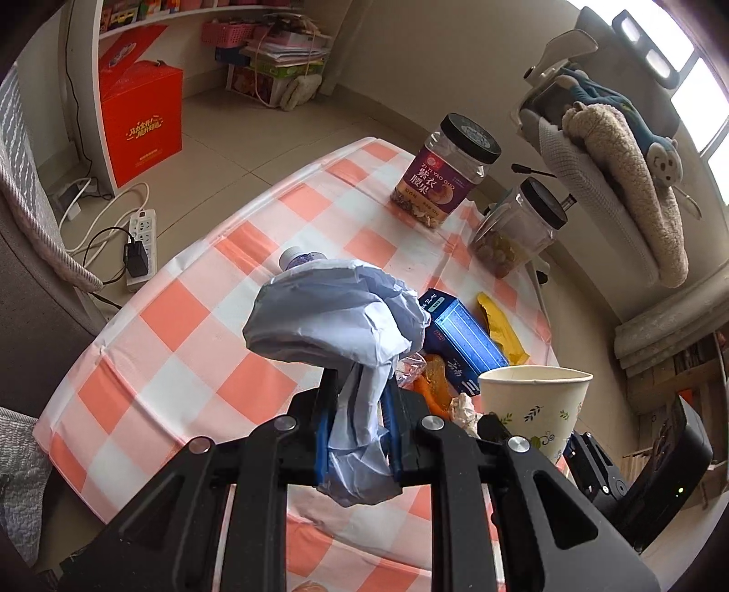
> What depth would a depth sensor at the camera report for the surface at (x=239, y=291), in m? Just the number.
0.273
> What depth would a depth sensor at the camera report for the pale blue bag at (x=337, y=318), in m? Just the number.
0.091
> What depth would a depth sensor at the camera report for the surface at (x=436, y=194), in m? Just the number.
0.378
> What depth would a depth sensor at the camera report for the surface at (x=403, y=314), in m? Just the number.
0.105
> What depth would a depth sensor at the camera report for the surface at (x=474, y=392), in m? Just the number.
0.297
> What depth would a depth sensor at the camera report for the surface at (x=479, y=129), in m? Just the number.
0.329
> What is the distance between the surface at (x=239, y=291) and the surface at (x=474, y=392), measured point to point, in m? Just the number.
0.286
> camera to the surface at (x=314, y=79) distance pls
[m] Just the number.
0.893
